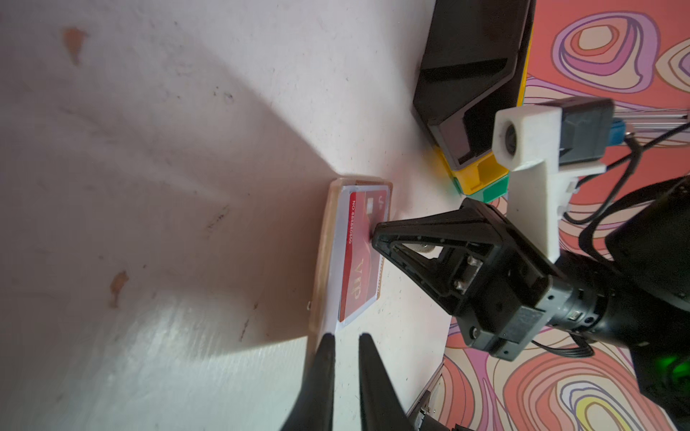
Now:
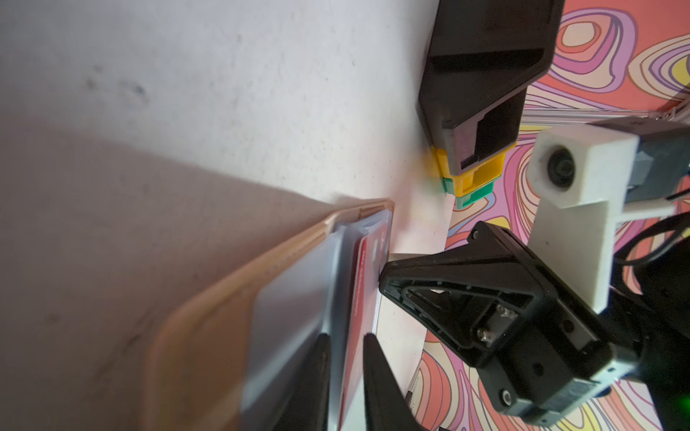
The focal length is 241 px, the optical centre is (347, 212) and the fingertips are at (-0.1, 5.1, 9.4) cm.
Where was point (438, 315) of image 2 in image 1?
[423, 271]
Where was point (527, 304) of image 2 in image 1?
[489, 252]
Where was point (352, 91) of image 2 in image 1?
[346, 97]
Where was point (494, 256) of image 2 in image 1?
[469, 219]
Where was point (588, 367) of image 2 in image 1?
[534, 298]
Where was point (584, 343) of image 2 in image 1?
[534, 281]
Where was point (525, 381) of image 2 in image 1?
[490, 319]
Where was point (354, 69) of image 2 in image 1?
[348, 82]
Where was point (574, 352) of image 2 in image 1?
[526, 290]
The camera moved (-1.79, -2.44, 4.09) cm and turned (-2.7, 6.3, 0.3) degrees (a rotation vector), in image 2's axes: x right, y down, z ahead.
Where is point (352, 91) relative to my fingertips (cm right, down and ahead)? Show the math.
Same point in image 1: (346, 97)
Lens distortion: small
With the camera's turn undone = (346, 97) rotated by (2.7, -6.3, -0.3) degrees = (318, 82)
Disparity in x = 318 - 352 = -34 px
Pixels from centre = 318 - 347 = -29 px
Depth = (focal length · move right - pixels from centre · move ahead) / disparity = (241 · (-1.79) - (-29) · 4.09) / (-34) = (-431.39 - (-118.61)) / (-34) = -312.78 / (-34) = 9.2 cm
Right of the camera ≈ 0.2 cm
Down from the camera ≈ -4.3 cm
From the fingertips = (right, down, depth) - fingertips = (0.2, -4.3, 9.2) - (-0.1, 5.1, 9.4) = (0.3, -9.4, -0.2) cm
Between the fingers? no
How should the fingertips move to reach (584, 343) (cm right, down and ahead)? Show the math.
Same point in image 1: (534, 281)
Lens distortion: small
With the camera's turn undone = (534, 281) rotated by (2.7, -6.3, -0.3) degrees = (493, 263)
Disparity in x = 493 - 584 = -91 px
Pixels from centre = 493 - 347 = 146 px
Depth = (focal length · move right - pixels from centre · move ahead) / disparity = (241 · (-1.79) - 146 · 4.09) / (-91) = (-431.39 - 597.14) / (-91) = -1028.53 / (-91) = 11.3 cm
Right of the camera ≈ 11.2 cm
Down from the camera ≈ 5.8 cm
From the fingertips = (right, down, depth) - fingertips = (11.2, 5.8, 11.3) - (-0.1, 5.1, 9.4) = (11.3, 0.7, 1.9) cm
Between the fingers? no
